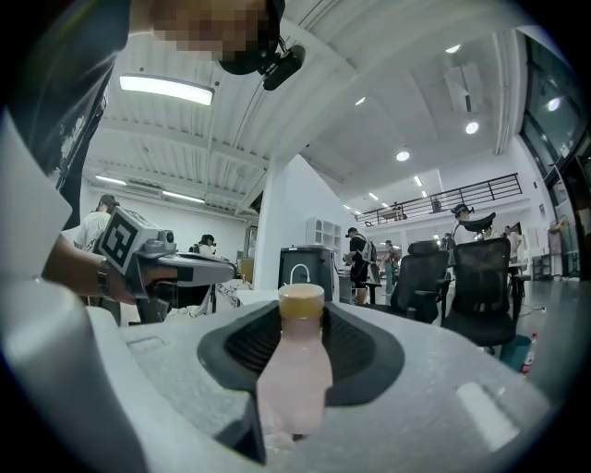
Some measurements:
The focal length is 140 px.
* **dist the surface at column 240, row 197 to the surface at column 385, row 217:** 6.41 m
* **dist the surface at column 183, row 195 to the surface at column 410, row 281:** 4.77 m
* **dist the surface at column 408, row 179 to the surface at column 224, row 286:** 8.52 m
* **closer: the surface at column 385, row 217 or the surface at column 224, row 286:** The surface at column 224, row 286
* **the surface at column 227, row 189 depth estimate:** 3.47 m
